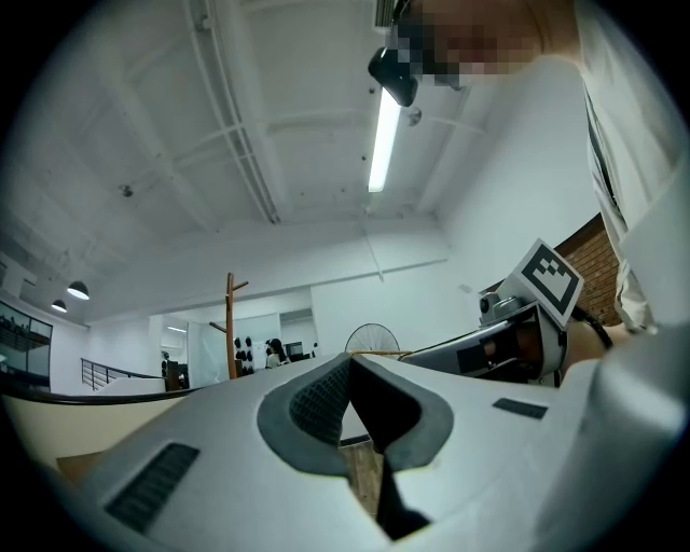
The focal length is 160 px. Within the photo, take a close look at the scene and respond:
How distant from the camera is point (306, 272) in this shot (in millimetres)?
2363

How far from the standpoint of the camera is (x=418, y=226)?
2.787 metres

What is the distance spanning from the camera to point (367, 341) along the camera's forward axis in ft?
5.819

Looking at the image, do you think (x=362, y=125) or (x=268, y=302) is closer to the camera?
(x=362, y=125)

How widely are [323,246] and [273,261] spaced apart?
832mm

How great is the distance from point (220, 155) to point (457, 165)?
3357 millimetres

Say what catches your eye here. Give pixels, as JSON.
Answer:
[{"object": "cord", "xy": [385, 353]}]

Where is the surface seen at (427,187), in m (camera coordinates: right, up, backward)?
(1.315, 1.415, -2.304)

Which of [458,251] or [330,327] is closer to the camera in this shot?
[330,327]

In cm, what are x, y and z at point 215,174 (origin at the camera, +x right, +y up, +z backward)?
(-185.8, 141.9, -171.9)

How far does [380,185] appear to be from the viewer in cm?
183.5

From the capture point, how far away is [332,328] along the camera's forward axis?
213.5 cm

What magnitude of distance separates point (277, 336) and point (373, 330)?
3011 mm

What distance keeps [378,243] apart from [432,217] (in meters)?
1.339

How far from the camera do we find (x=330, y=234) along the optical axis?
8.685 ft

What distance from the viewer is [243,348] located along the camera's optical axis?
3536mm

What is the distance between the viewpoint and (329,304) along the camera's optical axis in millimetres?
2245

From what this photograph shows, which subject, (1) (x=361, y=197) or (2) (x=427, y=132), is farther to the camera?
(1) (x=361, y=197)
